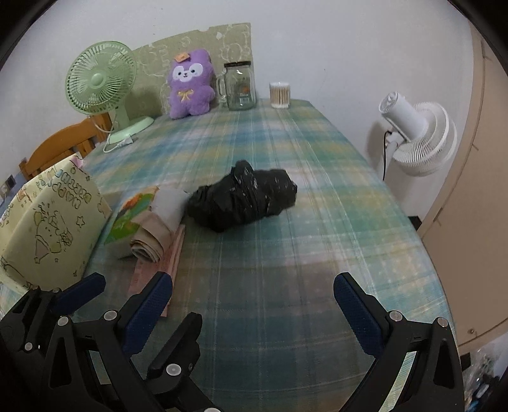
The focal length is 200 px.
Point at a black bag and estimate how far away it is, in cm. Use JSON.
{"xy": [247, 195], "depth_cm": 16.8}
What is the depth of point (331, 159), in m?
0.256
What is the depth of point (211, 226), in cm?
17.8
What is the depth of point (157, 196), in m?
0.177
